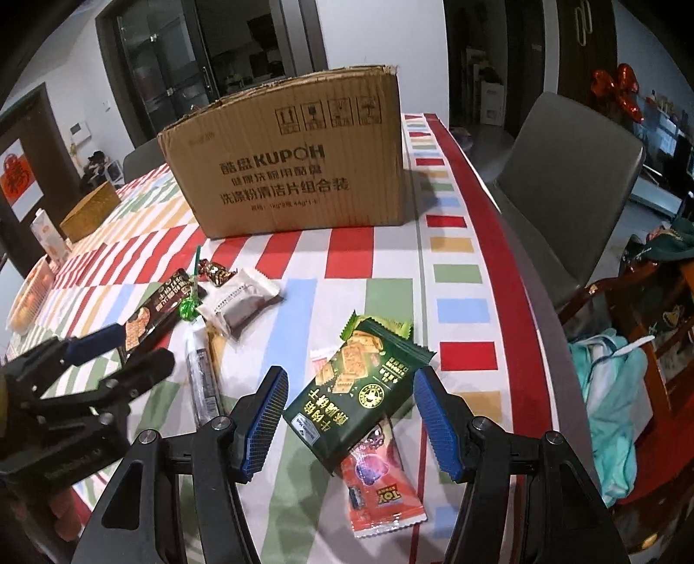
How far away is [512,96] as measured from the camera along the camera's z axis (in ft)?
6.651

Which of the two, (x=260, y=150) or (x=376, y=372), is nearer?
(x=376, y=372)

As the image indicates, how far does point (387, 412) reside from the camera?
5.45 inches

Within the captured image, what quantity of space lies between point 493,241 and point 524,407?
0.158m

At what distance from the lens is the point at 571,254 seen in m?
0.450

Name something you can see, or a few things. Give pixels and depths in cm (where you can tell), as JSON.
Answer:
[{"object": "woven box", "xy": [89, 211]}, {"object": "green cracker packet", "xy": [360, 386], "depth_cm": 14.3}, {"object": "carton", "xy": [50, 239]}, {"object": "red toy-candy packet", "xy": [378, 482], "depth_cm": 11.8}]

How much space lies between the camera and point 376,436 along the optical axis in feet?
0.442

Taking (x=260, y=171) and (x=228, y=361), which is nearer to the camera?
(x=228, y=361)

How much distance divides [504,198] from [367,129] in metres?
0.684

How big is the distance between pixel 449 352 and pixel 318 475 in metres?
0.117

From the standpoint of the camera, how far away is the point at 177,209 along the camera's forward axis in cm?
38.9

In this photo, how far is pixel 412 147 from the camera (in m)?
0.388

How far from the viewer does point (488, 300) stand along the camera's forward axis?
0.630ft

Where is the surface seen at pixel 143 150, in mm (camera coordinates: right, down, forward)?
(-828, -592, 700)

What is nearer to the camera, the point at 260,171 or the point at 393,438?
the point at 393,438

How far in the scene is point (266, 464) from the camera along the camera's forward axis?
13.9 cm

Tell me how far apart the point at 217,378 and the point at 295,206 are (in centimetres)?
17.1

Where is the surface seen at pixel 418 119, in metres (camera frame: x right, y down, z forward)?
(0.157, -0.413, 0.502)
